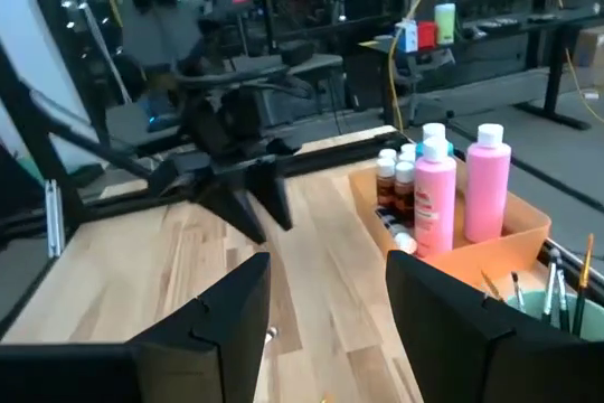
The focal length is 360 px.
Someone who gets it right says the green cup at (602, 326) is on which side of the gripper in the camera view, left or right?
right
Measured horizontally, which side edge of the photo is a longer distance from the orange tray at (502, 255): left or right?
left
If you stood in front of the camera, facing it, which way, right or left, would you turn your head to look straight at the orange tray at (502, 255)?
left
